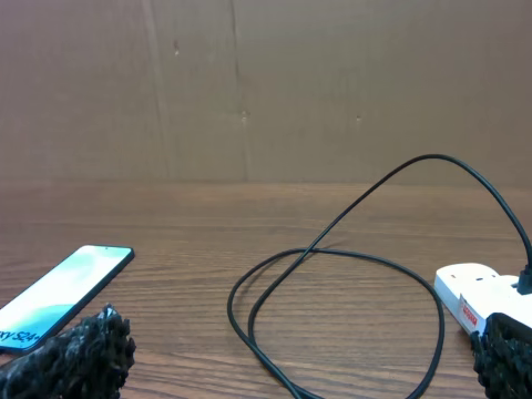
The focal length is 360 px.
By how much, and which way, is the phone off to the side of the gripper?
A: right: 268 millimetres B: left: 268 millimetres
B
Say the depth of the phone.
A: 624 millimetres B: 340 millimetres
B
